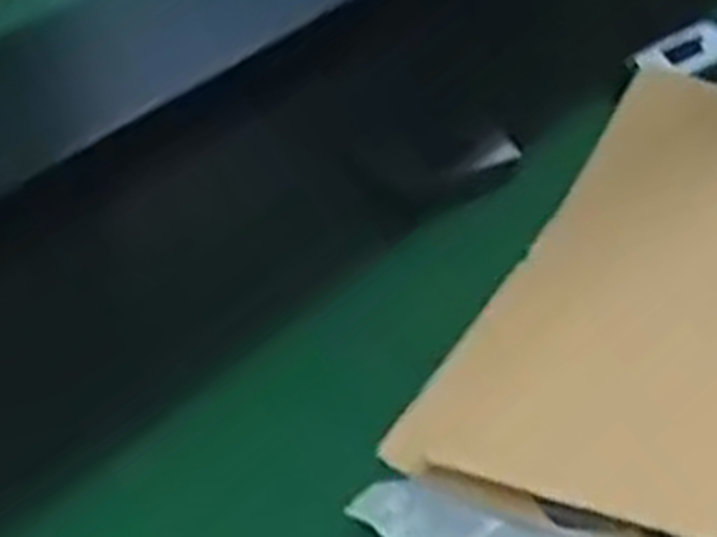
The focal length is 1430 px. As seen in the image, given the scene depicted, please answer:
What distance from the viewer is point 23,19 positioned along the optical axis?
3.450 ft

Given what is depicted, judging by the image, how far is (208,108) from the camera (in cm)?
111.3

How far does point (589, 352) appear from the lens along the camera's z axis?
78.2cm

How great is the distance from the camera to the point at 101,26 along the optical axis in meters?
1.067

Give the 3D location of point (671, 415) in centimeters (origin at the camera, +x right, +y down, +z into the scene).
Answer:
(17.1, 8.1, 77.5)

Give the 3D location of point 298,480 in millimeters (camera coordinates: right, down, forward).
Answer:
(-23, 84, 581)

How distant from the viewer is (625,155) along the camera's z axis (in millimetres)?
734

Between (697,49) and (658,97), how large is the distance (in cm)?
15.2

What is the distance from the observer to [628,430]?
790mm

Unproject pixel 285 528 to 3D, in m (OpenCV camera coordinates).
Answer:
(-0.028, 0.102, 0.570)

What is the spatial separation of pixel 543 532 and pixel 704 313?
0.809 feet

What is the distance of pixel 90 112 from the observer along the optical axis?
108.4 cm

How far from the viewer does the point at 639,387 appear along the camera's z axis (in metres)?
0.775

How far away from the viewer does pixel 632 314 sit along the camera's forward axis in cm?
76.3
